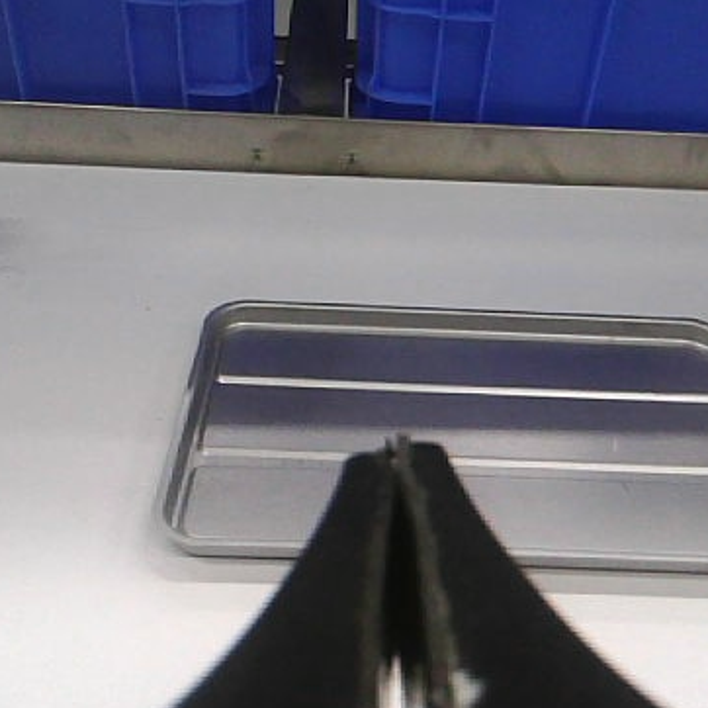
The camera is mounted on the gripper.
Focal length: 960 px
Q: how far are the fingertips from the tray at 613,444? Round it.
Answer:
approximately 11 in
